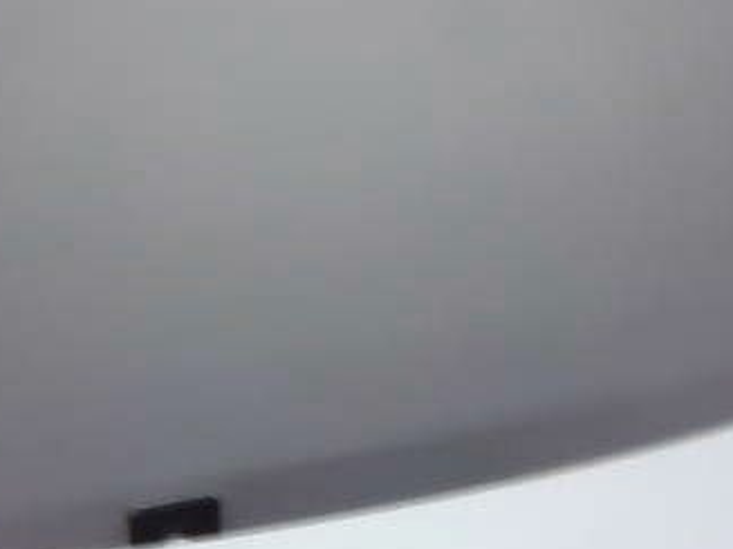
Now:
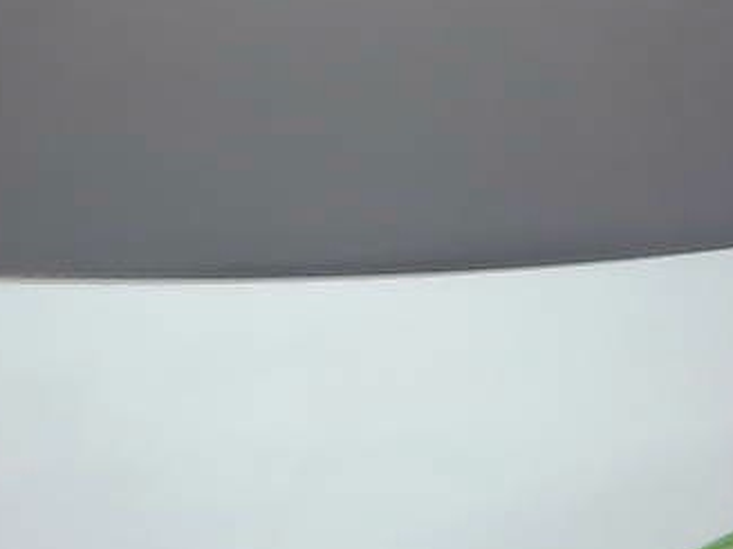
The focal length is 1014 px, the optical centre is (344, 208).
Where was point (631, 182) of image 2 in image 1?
[625, 343]
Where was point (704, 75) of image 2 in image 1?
[676, 239]
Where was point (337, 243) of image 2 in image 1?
[355, 433]
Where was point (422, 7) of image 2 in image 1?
[404, 216]
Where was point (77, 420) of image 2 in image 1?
out of view
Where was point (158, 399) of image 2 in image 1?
out of view
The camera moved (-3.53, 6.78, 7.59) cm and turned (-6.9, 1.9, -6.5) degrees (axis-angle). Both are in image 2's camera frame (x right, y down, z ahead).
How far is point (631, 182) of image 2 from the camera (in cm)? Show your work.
Match in image 1: (625, 343)
Lens distortion: small
With the camera's turn undone = (625, 343) rotated by (6.9, -1.9, 6.5) degrees = (577, 248)
Shift in y = 248 - 182 = 66 px
Pixels from centre = 248 - 208 = 40 px
Depth = (focal length * move down - pixels from centre * move ahead) / shift = (1014 * 6.78 - 40 * 7.59) / 66 = (6874.92 - 303.6) / 66 = 6571.32 / 66 = 99.6 cm
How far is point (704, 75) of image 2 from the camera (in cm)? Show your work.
Match in image 1: (676, 239)
Lens distortion: small
With the camera's turn undone = (676, 239) rotated by (6.9, -1.9, 6.5) degrees = (641, 152)
Shift in y = 152 - 75 = 77 px
Pixels from centre = 152 - 208 = -56 px
Depth = (focal length * move down - pixels from centre * move ahead) / shift = (1014 * 6.78 - (-56) * 7.59) / 77 = (6874.92 - (-425.04)) / 77 = 7299.96 / 77 = 94.8 cm
